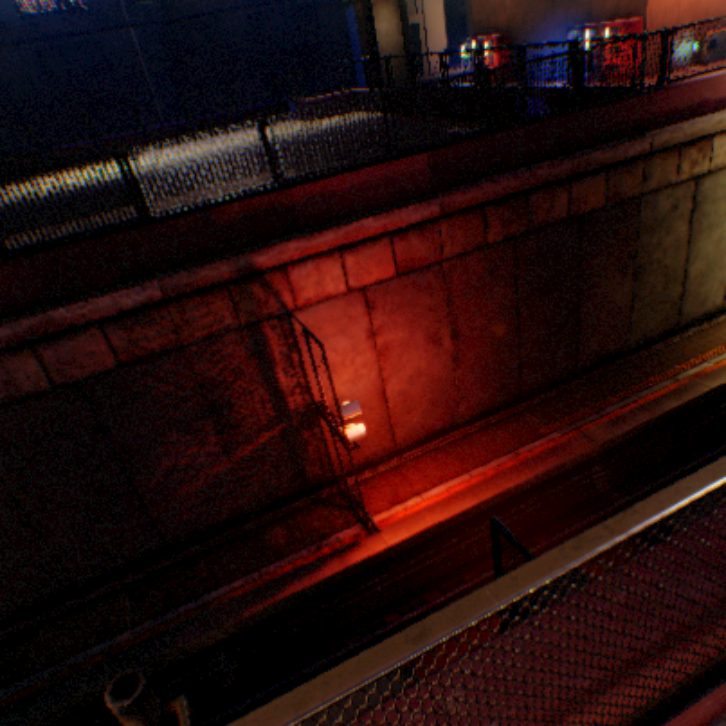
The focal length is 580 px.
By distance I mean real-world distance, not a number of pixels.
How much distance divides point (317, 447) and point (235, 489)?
216 centimetres

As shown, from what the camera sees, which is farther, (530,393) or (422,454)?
(530,393)

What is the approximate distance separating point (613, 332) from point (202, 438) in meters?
11.8

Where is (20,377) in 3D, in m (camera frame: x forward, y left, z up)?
(10.90, 6.14, -0.33)

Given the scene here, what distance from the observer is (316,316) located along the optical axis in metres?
12.8

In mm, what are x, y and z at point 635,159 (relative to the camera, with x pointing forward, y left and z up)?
(14599, -6869, 5050)

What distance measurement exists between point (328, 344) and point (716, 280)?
12869mm

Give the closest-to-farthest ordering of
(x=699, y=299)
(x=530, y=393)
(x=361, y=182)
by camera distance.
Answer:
(x=361, y=182) → (x=530, y=393) → (x=699, y=299)

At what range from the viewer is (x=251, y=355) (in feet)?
41.1

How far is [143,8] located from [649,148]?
116 ft

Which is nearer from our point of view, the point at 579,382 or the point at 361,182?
the point at 361,182

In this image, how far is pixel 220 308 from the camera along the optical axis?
11867 millimetres

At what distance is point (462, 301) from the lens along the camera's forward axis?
14.2 metres

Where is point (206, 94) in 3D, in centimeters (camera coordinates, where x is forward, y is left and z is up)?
(4224, 1052, 1803)

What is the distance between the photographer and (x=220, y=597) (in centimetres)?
1219

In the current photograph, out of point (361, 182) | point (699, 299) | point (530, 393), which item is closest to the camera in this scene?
point (361, 182)

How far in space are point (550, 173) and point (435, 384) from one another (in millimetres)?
5652

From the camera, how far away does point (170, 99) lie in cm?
4090

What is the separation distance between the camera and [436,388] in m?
14.8

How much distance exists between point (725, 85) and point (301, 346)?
1296cm

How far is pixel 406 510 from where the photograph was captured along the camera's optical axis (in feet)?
44.0

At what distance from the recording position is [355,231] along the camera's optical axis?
40.1ft

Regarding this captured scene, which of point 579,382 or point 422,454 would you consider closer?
point 422,454
